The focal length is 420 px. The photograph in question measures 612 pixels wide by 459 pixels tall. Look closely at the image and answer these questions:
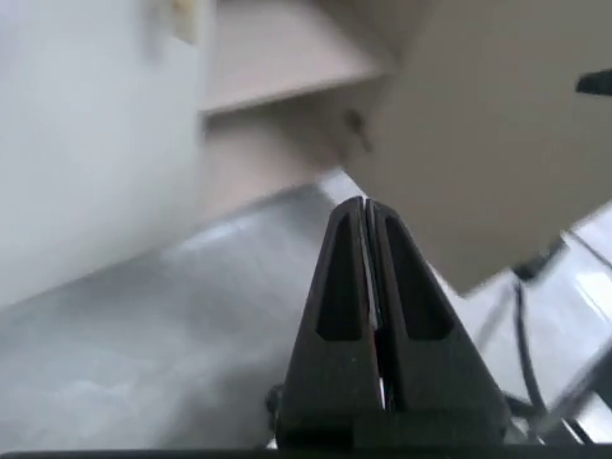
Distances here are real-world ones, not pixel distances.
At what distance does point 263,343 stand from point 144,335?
0.220 meters

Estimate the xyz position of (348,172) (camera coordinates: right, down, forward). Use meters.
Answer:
(0.109, -0.143, 1.050)

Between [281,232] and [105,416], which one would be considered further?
[281,232]

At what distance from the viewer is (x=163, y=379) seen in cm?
75.6

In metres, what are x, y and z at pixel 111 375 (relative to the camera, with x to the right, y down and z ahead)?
(-0.330, 0.249, 0.730)

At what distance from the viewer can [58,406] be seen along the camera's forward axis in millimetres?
686

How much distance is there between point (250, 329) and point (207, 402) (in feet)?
0.508

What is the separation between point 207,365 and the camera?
79.0cm

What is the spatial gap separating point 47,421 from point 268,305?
1.347ft

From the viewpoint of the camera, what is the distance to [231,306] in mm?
853

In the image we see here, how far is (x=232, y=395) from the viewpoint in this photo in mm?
783

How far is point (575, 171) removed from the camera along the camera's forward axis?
0.601 meters

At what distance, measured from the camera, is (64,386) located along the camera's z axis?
2.295 ft

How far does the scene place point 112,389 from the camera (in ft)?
2.370

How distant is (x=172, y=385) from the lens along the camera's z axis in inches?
29.78

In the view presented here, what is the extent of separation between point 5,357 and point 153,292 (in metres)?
0.239

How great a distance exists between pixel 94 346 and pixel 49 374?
7.5 centimetres

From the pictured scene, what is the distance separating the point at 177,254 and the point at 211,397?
0.928ft

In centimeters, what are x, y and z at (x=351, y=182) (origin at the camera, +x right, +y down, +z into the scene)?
(11.9, -12.1, 108.9)
